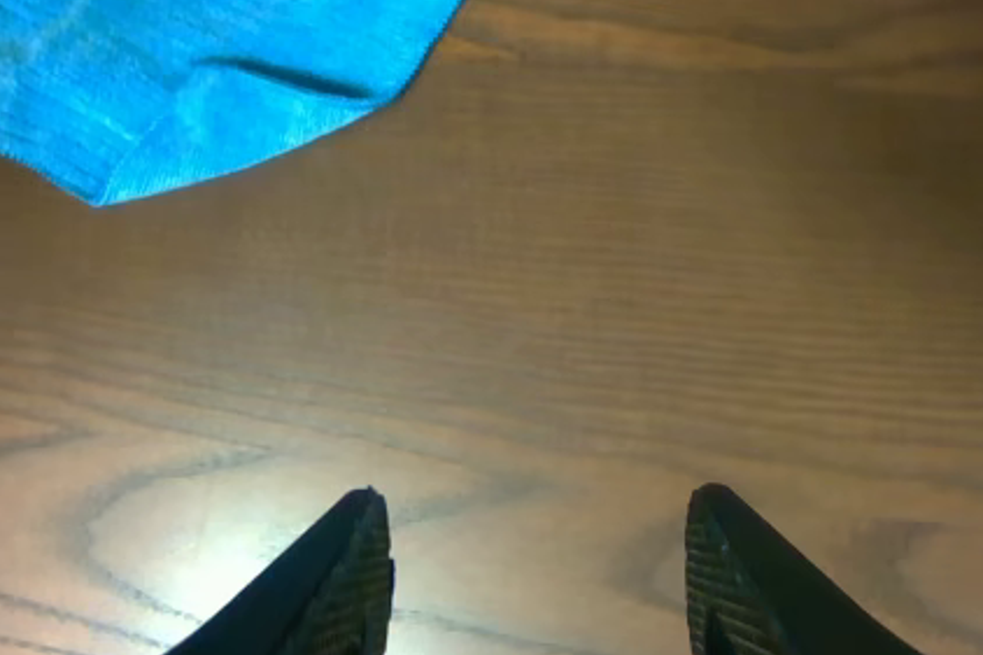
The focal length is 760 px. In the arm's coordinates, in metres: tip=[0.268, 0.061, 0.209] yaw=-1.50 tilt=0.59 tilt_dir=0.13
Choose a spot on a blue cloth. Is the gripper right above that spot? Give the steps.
Blue cloth: at (140, 52)
Where the gripper would land: (551, 436)
Offset right in the image ≈ -0.183 m
Offset up in the image ≈ 0.165 m
Image right, in the arm's axes = (cos(yaw), sin(yaw)) = (cos(-1.50), sin(-1.50)) = (0.071, -0.997)
Image up, in the arm's axes = (-sin(yaw), cos(yaw)) = (0.997, 0.071)
Move = offset right * image right + offset up * image up = -0.183 * (0.071, -0.997) + 0.165 * (0.997, 0.071) = (0.152, 0.194) m
New position = tip + move = (0.268, 0.061) + (0.152, 0.194) = (0.420, 0.255) m
Length of the move = sqrt(0.152^2 + 0.194^2) = 0.246 m
Lined up (within 0.02 m)? 0.246 >= 0.02, so no
